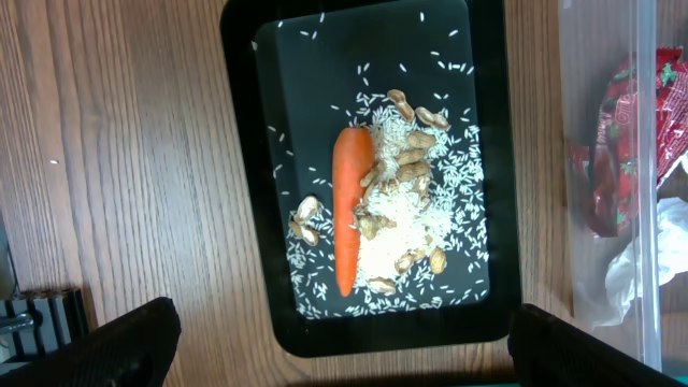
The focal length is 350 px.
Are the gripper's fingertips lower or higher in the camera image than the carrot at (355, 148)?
Lower

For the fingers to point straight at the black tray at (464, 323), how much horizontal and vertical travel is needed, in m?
0.100 m to the right; 0.152 m down

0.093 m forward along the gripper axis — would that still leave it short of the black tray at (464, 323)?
Yes

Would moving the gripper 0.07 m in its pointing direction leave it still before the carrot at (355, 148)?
Yes

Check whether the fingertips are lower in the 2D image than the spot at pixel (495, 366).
No

